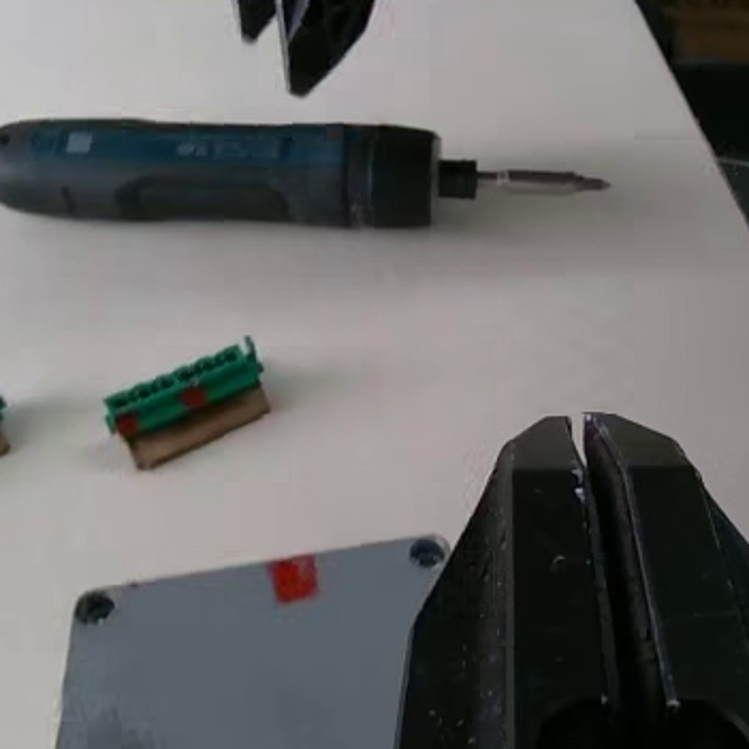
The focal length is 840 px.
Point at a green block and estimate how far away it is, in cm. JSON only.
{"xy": [214, 378], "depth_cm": 26.0}
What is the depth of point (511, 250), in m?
0.328
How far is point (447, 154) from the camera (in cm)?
36.8
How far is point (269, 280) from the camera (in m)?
0.313
